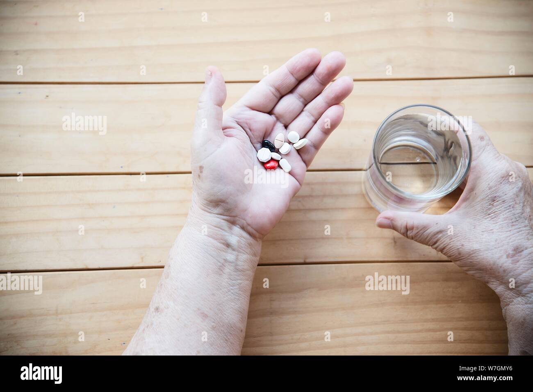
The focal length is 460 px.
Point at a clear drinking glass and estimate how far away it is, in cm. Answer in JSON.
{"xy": [417, 159], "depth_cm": 40.8}
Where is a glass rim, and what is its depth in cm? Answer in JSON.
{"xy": [409, 193], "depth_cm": 34.1}
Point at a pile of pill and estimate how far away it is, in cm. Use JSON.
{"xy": [283, 149], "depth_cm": 39.4}
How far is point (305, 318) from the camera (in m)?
0.409
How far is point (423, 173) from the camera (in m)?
0.407
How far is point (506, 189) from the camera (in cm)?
36.8
